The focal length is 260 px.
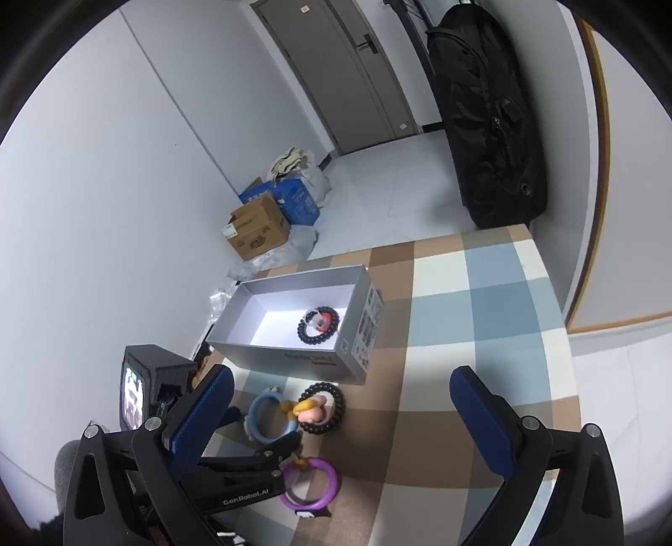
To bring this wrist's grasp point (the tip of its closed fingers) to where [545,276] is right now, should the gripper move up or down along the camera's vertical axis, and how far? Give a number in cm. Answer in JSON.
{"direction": "up", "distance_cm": 5.2}

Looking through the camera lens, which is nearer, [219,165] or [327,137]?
[219,165]

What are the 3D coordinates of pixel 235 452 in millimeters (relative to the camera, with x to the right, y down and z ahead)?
(-114, 171, 219)

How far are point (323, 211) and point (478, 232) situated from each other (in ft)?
4.475

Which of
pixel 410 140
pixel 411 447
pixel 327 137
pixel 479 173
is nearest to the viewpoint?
pixel 411 447

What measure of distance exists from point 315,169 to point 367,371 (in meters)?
1.551

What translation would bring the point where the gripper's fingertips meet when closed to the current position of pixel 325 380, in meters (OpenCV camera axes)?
(-0.018, 0.048, 0.110)

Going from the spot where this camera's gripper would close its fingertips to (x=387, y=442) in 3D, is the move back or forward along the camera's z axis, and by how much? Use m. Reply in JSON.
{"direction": "forward", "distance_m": 0.047}

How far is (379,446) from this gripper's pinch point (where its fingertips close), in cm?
10.2

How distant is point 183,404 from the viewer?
7.1 centimetres

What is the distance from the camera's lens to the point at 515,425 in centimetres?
6.0

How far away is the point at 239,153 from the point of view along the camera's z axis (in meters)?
1.311

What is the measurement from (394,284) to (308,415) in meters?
0.172

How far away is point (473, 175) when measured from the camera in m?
0.386

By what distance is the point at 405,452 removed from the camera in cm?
16.5

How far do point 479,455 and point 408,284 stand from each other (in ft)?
0.642

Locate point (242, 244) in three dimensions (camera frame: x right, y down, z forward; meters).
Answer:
(-0.481, -0.226, 1.164)

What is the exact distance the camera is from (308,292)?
0.301 m

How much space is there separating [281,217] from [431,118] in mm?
1740

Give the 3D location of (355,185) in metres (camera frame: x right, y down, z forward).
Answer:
(0.080, -0.715, 1.648)

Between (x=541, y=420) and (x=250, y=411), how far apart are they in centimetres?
26.5

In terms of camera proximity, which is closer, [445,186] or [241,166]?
[445,186]

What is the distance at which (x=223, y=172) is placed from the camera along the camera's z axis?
120.7 centimetres

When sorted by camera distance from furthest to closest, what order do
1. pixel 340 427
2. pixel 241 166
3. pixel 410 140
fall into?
1. pixel 410 140
2. pixel 241 166
3. pixel 340 427

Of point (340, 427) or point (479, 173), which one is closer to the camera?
point (340, 427)

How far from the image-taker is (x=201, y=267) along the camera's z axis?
1.073 m

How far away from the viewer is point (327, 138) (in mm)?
2220
